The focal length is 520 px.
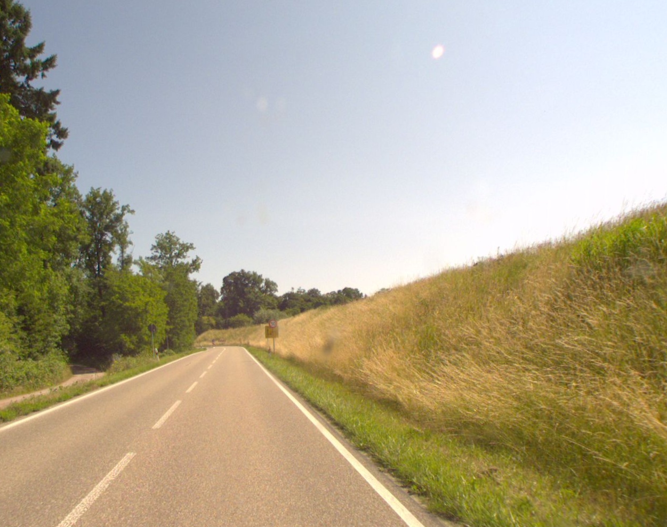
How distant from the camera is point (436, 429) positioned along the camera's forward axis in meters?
8.73

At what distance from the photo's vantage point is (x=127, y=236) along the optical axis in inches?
2981

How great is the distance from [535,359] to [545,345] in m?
0.62

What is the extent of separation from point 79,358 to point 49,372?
37.6m

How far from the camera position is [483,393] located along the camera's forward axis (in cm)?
820

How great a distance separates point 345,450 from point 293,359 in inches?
961

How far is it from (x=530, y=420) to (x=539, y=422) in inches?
5.0

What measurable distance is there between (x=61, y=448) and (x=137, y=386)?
33.2ft

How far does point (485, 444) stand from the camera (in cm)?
751

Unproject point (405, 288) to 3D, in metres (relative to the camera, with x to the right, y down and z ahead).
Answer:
(3.71, 1.46, 30.47)

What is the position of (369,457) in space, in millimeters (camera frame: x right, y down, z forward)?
(418, 2412, 6504)

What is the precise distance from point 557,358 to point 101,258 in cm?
6322

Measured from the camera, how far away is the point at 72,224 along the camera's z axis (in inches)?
721

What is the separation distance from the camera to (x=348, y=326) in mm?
28533

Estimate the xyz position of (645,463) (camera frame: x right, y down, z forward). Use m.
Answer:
(2.69, 1.78, 5.06)

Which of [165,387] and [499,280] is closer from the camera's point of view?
[165,387]

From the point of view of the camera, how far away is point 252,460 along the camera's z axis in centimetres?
620

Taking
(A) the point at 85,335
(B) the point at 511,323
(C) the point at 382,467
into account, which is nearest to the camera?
(C) the point at 382,467

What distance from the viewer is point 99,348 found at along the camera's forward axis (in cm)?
5942

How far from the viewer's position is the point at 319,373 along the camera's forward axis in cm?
2071

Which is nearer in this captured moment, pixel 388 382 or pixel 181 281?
pixel 388 382

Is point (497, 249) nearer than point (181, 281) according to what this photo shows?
Yes

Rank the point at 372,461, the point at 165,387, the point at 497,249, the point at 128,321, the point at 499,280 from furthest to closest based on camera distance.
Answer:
the point at 128,321 > the point at 497,249 > the point at 499,280 > the point at 165,387 > the point at 372,461
